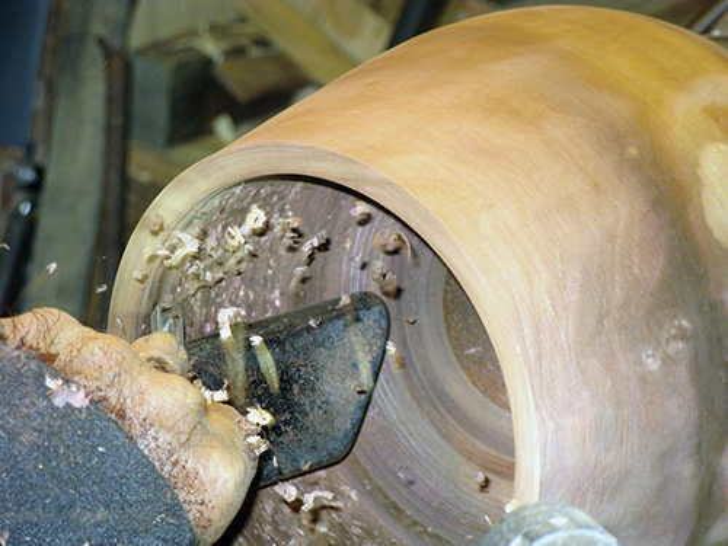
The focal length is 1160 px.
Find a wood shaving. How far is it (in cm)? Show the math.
Position in the image: (265, 363)
Edge pixels: (254, 335), (277, 393)
Span in the image = √((277 − 254)² + (393 − 335)²) = 62 px
Actual span ≈ 2.6 cm
Depth = focal length × actual span ÷ span in the image = 1160 × 2.6 ÷ 62 = 48.6 cm
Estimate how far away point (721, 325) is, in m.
0.402
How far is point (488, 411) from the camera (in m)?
0.553
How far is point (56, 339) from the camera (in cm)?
40.3
